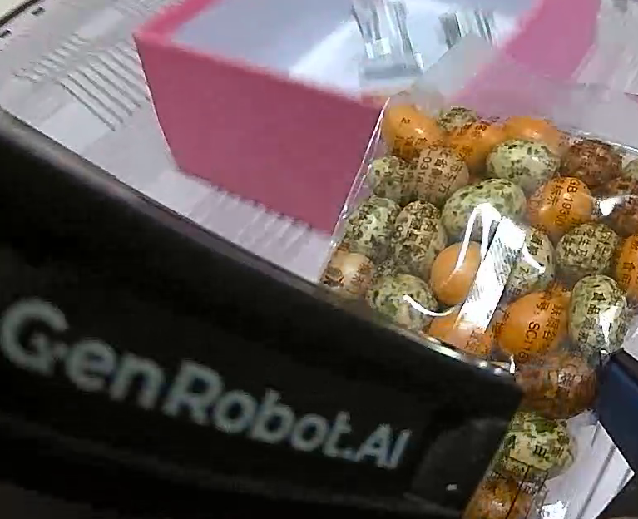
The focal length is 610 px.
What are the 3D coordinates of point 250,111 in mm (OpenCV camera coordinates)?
(-39, -81, 337)

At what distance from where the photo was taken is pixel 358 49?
0.499m

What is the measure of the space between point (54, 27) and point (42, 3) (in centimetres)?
9.4

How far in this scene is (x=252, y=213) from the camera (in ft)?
1.295

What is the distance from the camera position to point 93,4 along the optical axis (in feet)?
2.130

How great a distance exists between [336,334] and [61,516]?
1.55 inches

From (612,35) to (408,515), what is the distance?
1.731 feet

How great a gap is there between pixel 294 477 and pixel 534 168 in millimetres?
109

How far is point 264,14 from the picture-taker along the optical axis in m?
0.408

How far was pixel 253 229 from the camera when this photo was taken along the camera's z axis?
1.264 feet

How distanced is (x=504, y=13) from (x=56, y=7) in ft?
1.738

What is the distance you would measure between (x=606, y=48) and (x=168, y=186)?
14.53 inches

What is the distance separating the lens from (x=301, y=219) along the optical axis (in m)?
0.382

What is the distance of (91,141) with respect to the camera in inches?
18.47

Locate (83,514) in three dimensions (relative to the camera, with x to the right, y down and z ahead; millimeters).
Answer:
(-27, 28, 62)

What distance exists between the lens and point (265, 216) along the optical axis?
15.37 inches

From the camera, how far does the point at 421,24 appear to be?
51.7 cm

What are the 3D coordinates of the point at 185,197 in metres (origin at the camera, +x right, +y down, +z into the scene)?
(-0.091, -0.040, 0.413)
